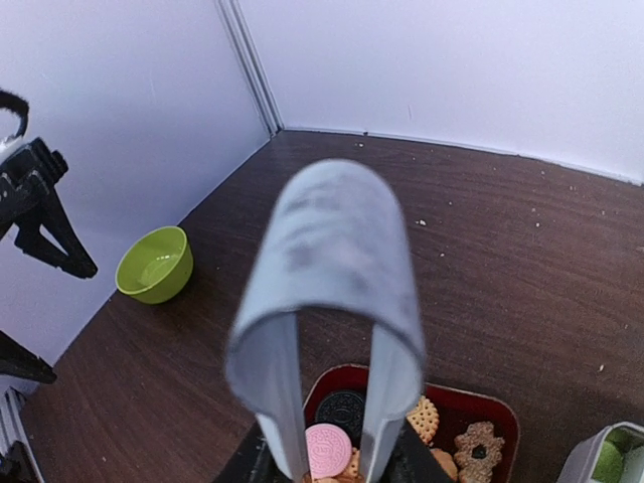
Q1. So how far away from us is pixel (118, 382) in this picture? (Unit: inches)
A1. approx. 12.9 in

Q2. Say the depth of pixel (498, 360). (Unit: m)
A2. approx. 0.253 m

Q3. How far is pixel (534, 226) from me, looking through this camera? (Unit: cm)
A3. approx. 33.9 cm

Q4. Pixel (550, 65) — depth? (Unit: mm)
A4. approx. 337 mm

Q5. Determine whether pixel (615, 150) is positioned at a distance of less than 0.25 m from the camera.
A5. no

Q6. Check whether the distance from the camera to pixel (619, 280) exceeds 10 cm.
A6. yes

